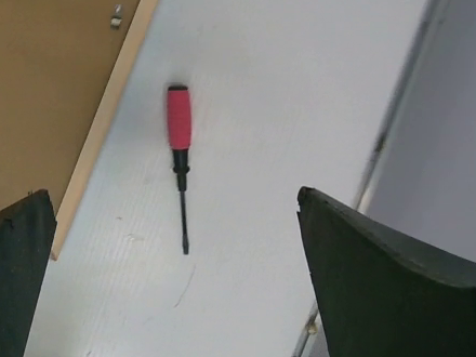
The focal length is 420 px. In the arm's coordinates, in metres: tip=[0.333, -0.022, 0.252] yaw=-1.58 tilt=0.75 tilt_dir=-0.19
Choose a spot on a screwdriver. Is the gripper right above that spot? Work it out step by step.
Screwdriver: at (177, 93)
Where the gripper would land: (137, 128)
Error right in the image: about 0.037 m
Error up in the image: about 0.032 m
Image right, in the arm's axes = (cos(yaw), sin(yaw)) = (cos(-1.58), sin(-1.58)) = (-0.009, -1.000)
Image up, in the arm's axes = (-sin(yaw), cos(yaw)) = (1.000, -0.009)
Move = error right * image right + error up * image up = 0.037 * (-0.009, -1.000) + 0.032 * (1.000, -0.009) = (0.032, -0.037) m
New position = tip + move = (0.333, -0.022) + (0.032, -0.037) = (0.365, -0.059) m
Distance to move = sqrt(0.032^2 + (-0.037)^2) = 0.049 m
Lined up (within 0.02 m)? 0.049 >= 0.02, so no
